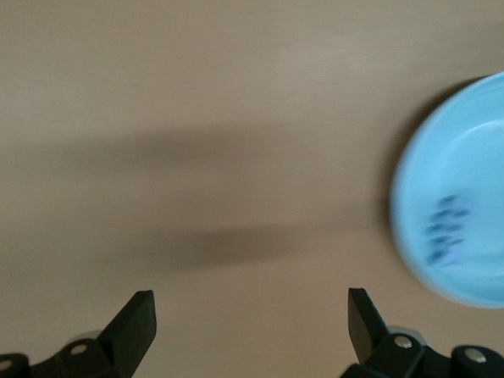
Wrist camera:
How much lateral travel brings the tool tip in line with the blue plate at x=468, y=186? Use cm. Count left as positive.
-17.7
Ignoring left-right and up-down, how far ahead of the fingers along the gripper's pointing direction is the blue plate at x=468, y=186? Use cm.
11.5
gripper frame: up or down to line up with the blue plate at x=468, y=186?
up
